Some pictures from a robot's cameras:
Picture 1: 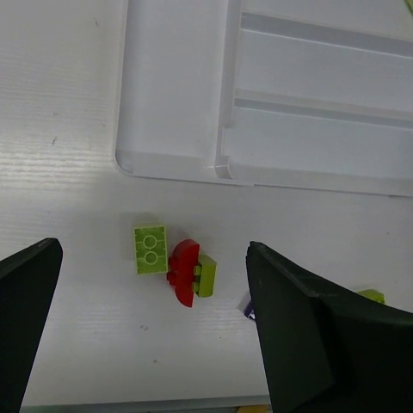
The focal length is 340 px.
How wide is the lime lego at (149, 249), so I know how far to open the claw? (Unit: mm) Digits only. 31
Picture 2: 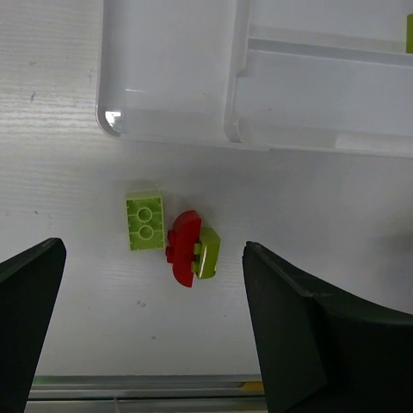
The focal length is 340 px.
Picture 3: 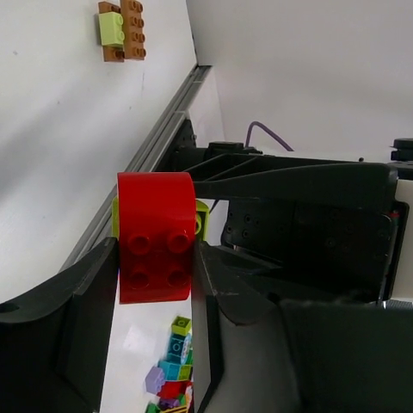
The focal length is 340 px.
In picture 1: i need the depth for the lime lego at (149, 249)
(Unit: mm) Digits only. 330
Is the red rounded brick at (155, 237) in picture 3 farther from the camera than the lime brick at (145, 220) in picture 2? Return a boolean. false
